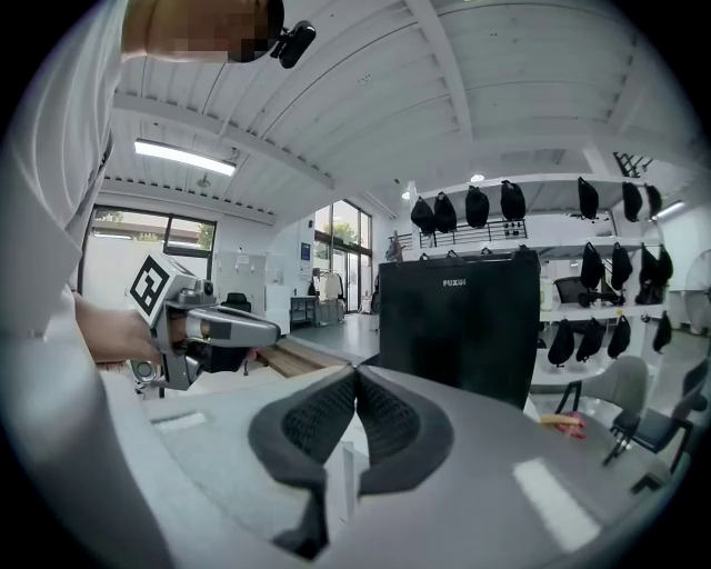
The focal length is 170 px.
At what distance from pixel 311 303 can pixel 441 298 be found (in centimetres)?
399.7

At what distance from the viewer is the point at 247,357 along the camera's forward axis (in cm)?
19.2

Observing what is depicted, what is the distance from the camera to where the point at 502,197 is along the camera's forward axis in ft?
2.455

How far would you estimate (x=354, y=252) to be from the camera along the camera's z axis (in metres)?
5.637

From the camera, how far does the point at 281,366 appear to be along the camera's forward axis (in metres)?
2.138

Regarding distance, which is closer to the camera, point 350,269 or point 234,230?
point 234,230

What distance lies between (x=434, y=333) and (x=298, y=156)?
245.5cm

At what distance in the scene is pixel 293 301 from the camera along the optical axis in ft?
12.206

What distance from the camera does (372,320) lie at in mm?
4776

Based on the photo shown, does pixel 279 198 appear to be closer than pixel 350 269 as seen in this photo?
Yes

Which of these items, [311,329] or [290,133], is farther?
[311,329]

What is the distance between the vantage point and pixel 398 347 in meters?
0.439

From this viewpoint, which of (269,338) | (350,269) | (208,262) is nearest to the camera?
(269,338)

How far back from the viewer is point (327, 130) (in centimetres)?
142.9

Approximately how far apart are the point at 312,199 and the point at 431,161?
6.498 ft

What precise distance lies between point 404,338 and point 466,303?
0.179 metres

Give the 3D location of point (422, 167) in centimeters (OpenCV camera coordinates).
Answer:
(80.3, -141.9, 170.4)

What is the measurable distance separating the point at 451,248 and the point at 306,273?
12.164 feet

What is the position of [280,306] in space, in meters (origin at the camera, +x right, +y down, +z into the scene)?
(-1.498, 0.429, 3.134)

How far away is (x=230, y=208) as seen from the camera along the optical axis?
8.600 feet

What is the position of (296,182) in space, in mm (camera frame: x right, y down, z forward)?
(-939, -1591, 2299)

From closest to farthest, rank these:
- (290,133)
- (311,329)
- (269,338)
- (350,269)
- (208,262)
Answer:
(269,338) < (290,133) < (208,262) < (311,329) < (350,269)

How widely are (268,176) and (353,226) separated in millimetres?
3774
